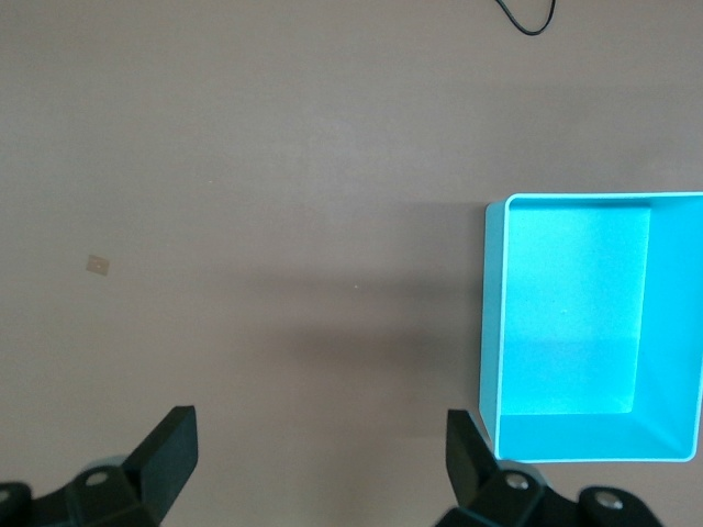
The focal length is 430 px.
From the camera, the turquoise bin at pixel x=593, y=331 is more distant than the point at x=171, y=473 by 18 inches.
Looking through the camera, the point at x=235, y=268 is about 23 inches away.
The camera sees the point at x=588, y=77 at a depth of 21 inches.
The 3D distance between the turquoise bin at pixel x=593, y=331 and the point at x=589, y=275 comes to 3 inches.
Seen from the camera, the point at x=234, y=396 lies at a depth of 24 inches.
